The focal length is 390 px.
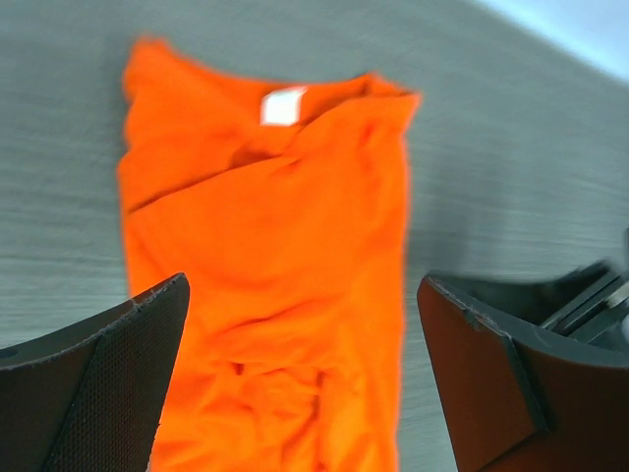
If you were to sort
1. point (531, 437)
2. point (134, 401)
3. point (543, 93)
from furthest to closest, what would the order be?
point (543, 93), point (134, 401), point (531, 437)

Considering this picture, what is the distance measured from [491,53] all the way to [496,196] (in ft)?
0.463

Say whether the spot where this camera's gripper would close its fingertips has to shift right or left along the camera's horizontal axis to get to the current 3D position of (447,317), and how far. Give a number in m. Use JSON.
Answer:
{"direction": "right", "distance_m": 0.045}

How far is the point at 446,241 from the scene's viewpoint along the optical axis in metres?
0.370

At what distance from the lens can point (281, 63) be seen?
0.279m

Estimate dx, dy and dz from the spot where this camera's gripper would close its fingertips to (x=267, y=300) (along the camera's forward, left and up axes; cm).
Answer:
(13.4, 3.2, -2.7)

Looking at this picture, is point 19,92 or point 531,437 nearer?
point 531,437

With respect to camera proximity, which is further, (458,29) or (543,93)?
(543,93)

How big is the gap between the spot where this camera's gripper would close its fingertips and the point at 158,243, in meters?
0.137

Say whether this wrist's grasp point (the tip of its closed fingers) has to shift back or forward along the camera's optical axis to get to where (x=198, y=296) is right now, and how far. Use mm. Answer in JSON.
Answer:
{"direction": "forward", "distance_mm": 109}

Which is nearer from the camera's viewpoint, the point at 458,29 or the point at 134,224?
the point at 134,224

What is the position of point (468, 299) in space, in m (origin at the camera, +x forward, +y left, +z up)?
(0.116, -0.046, -0.018)

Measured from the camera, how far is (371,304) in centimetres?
33.3

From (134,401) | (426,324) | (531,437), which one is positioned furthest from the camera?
(426,324)

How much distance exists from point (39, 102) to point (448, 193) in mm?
322

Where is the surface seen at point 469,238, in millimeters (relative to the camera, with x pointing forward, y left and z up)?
(385, -154, 0)

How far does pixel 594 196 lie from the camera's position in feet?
1.592

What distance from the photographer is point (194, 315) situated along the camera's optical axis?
0.257m

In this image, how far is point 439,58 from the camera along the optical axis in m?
0.347

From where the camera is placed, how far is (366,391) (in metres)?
0.336

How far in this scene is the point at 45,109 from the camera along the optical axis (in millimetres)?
216

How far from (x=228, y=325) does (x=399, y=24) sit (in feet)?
0.922

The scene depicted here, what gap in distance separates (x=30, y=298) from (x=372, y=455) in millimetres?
299

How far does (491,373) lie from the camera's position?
0.092 metres

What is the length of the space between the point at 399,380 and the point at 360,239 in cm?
14.2

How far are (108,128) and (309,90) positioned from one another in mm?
140

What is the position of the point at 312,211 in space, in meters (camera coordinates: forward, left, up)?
(0.298, 0.003, 0.020)
